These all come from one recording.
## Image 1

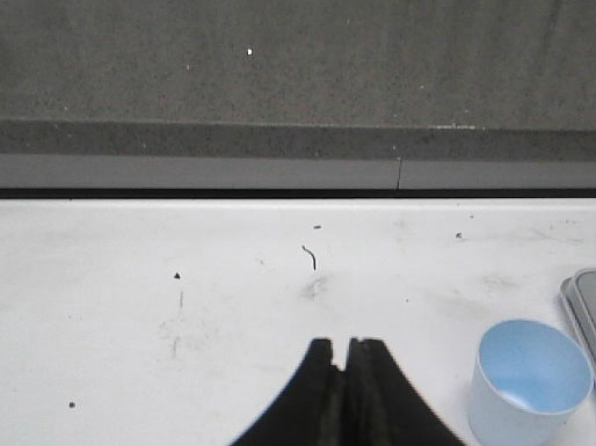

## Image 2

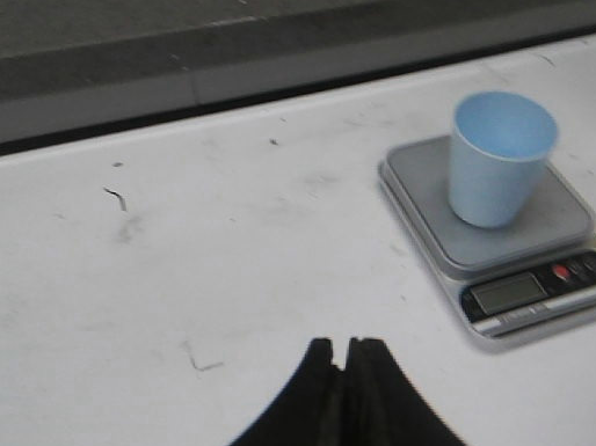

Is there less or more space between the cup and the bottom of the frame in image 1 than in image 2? less
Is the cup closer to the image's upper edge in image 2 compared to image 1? yes
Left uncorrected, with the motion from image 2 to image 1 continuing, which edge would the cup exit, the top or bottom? bottom
